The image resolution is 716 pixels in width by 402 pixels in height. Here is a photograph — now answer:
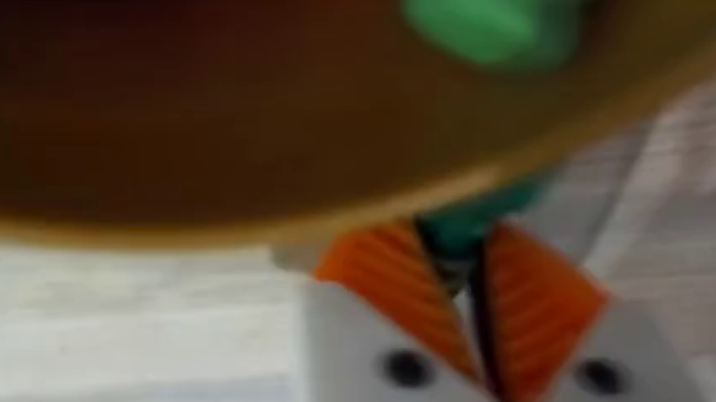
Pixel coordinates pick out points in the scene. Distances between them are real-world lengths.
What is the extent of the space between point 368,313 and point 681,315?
144 mm

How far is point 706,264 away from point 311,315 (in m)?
0.15

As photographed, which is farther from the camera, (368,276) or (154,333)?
(154,333)

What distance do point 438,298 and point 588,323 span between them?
3.1 cm

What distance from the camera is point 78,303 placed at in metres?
0.20

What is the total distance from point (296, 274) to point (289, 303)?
0.042 ft

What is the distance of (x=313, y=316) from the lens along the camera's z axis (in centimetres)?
12.6

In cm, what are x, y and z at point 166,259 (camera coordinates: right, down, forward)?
(-6.2, 1.9, 19.1)

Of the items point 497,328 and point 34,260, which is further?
point 34,260

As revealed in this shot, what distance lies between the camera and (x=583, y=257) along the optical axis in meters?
0.21

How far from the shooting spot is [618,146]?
0.606 feet

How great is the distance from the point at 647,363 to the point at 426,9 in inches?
3.17

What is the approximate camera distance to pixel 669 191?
0.20 meters

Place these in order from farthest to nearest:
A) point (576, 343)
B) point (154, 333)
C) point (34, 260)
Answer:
point (154, 333), point (34, 260), point (576, 343)

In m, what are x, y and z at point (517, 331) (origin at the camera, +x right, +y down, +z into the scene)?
(0.033, 0.028, 0.133)

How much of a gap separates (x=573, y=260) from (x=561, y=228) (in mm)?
15

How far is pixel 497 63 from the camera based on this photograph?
4.82 inches

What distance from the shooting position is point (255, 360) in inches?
8.61

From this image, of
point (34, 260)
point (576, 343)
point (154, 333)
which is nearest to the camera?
point (576, 343)

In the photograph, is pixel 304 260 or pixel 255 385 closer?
pixel 304 260

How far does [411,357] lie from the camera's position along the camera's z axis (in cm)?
12.0

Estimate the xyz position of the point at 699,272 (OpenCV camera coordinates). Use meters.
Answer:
(0.110, 0.024, 0.213)

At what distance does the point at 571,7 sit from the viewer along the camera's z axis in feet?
0.39
